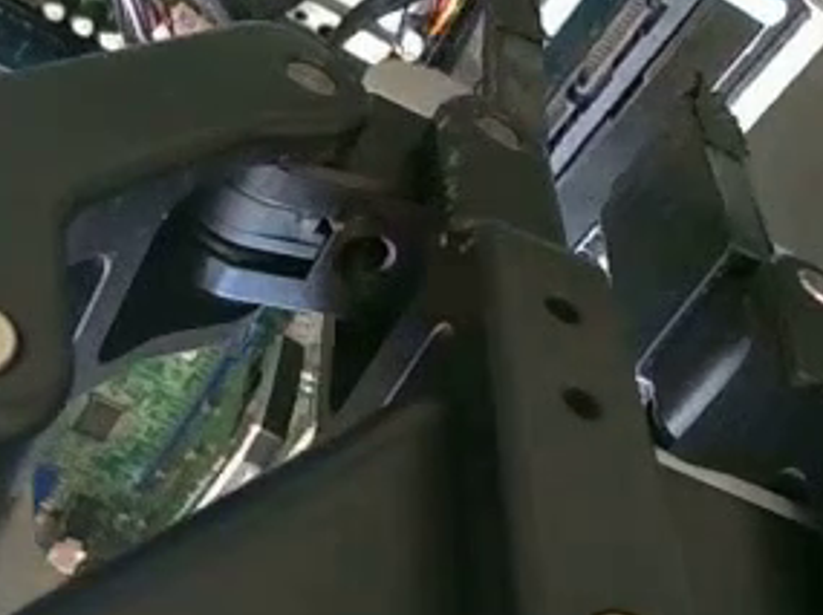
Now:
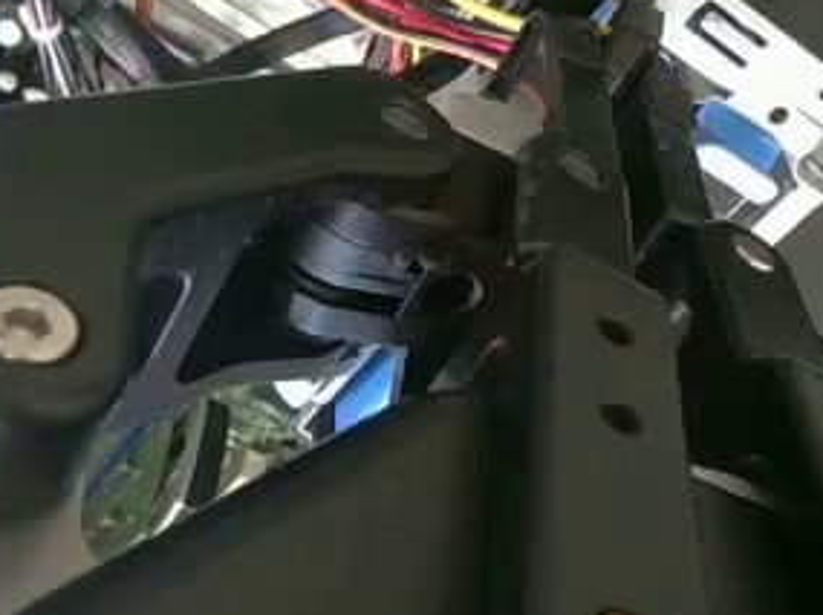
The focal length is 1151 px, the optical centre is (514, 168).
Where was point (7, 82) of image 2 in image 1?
[82, 26]
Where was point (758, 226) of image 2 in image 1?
[777, 62]
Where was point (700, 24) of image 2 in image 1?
out of view
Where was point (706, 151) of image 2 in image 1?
out of view
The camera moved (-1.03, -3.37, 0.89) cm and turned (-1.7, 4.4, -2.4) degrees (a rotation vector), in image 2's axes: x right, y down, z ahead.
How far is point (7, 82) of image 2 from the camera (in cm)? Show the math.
In image 1: (82, 26)
Lens distortion: small
Without the rotation = (82, 26) rotated by (1.7, -4.4, 2.4) degrees = (-17, -35)
Disparity in y = -35 − 82 = -117 px
Pixels from centre = -35 − 168 = -203 px
Depth = (focal length × move down − pixels from centre × move ahead) / disparity = (1151 × (-3.37) − (-203) × 0.89) / (-117) = (-3878.87 − (-180.67)) / (-117) = -3698.2 / (-117) = 31.6 cm
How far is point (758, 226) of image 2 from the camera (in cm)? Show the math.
In image 1: (777, 62)
Lens distortion: small
Without the rotation = (777, 62) rotated by (1.7, -4.4, 2.4) degrees = (691, 38)
Disparity in y = 38 − 226 = -188 px
Pixels from centre = 38 − 168 = -130 px
Depth = (focal length × move down − pixels from centre × move ahead) / disparity = (1151 × (-3.37) − (-130) × 0.89) / (-188) = (-3878.87 − (-115.7)) / (-188) = -3763.17 / (-188) = 20.0 cm
